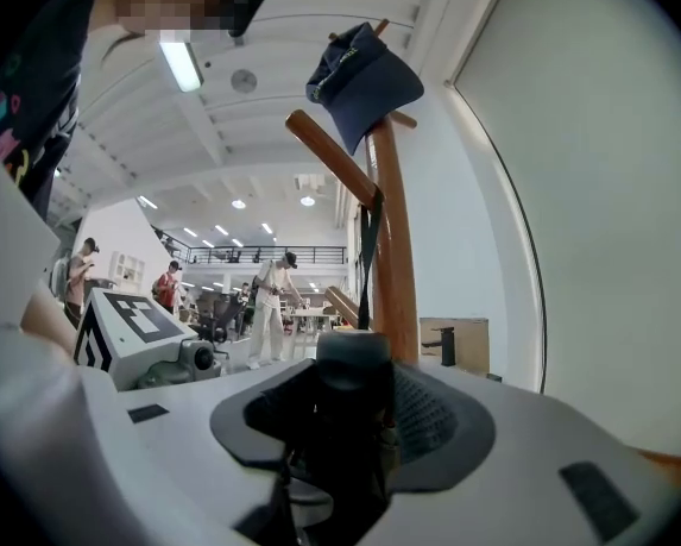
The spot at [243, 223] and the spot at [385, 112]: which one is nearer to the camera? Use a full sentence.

When the spot at [243, 223] and the spot at [385, 112] are compared by distance to the camera, the closer is the spot at [385, 112].

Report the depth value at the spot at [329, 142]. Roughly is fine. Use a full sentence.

The depth of the spot at [329, 142] is 114 millimeters.

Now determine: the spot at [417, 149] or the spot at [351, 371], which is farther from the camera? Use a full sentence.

Between the spot at [417, 149] and the spot at [351, 371], the object deeper in the scene is the spot at [417, 149].

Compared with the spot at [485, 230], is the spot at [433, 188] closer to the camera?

No

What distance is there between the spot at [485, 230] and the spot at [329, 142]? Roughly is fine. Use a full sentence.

A string stretched from the spot at [485, 230] to the spot at [329, 142] would measure 770 millimeters.

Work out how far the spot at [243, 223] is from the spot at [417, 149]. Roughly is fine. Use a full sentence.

Measured in 3D, the distance from the spot at [243, 223] to the spot at [417, 149] is 3741 millimeters.

